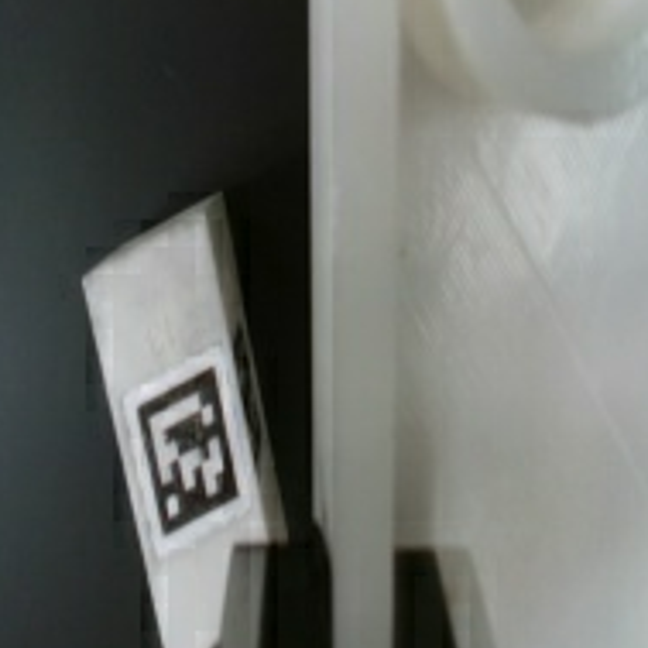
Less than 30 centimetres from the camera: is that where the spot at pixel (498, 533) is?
yes
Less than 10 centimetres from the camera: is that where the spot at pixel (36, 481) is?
no
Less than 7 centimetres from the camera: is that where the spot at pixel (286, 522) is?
no
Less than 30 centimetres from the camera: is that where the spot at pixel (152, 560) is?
yes
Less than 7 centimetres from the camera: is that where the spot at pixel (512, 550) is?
no
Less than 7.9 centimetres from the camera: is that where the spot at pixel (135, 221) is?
no
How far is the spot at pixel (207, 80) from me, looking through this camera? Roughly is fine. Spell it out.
fifteen centimetres
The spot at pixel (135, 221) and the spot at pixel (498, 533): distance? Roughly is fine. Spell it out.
eleven centimetres
